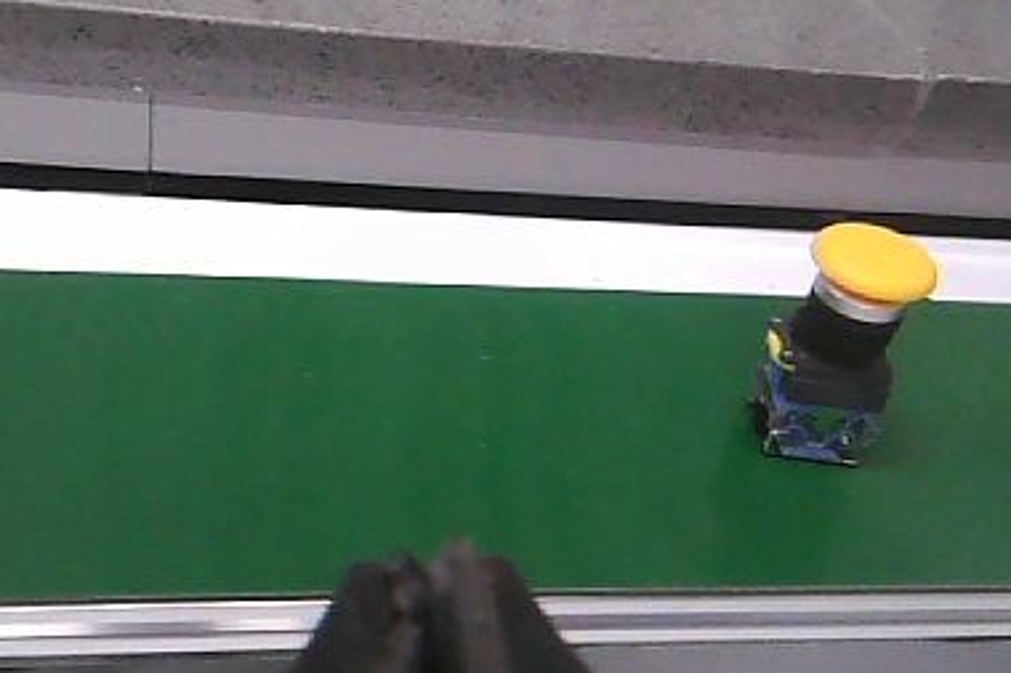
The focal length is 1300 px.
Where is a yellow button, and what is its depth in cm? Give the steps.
Location: (876, 264)
Endpoints: (816, 244), (934, 283)
Size in the image = √((934 − 816)² + (283 − 244)²) = 124 px
Real size ≈ 3.7 cm
Distance = focal length × real size ÷ size in the image = 1300 × 3.7 ÷ 124 = 38.8 cm
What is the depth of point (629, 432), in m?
0.433
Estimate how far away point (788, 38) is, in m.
0.649
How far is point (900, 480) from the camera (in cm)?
43.1
